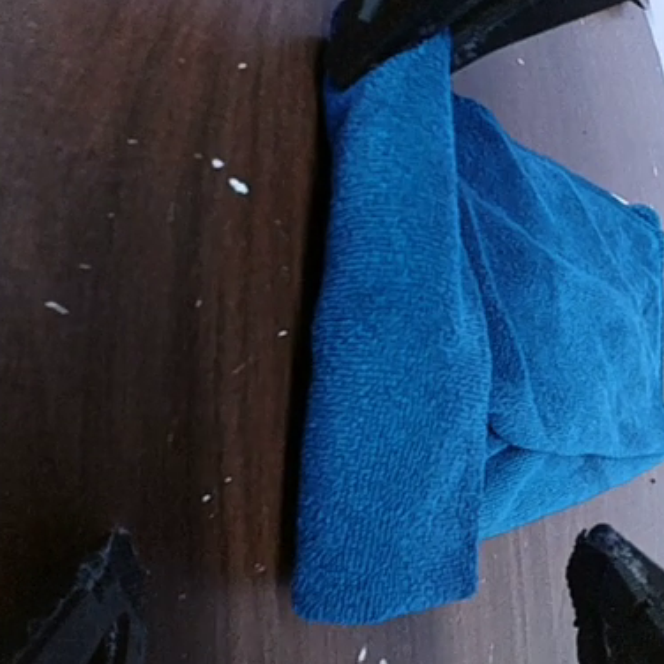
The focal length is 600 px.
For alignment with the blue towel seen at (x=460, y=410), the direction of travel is right.
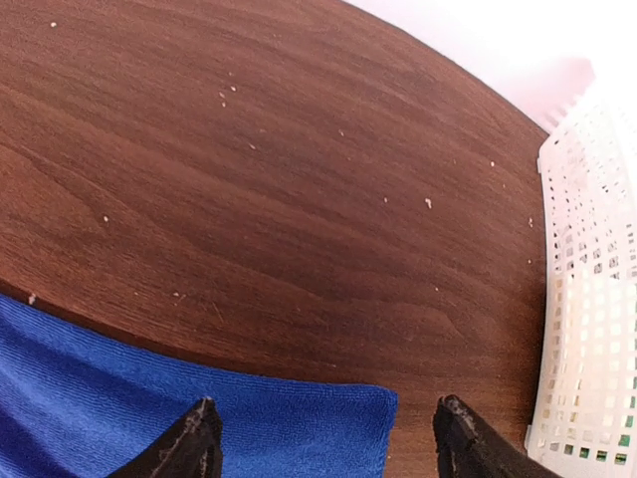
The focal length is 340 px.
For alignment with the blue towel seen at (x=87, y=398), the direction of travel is left.
